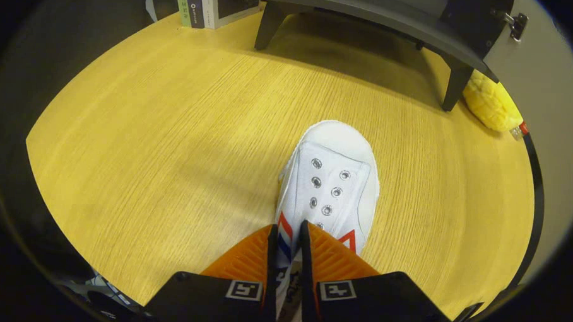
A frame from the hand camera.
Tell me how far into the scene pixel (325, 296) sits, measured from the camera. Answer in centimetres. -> Around 6.5 cm.
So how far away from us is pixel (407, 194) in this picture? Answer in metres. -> Estimated at 0.167 m.
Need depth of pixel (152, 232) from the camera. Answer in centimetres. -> Pixel (152, 232) sits about 14.0 cm away.
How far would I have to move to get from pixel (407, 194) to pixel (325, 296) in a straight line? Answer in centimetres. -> roughly 14.4 cm
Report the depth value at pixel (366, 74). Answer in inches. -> Pixel (366, 74) sits about 9.3 in away.
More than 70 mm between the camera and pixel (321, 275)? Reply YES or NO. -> YES.
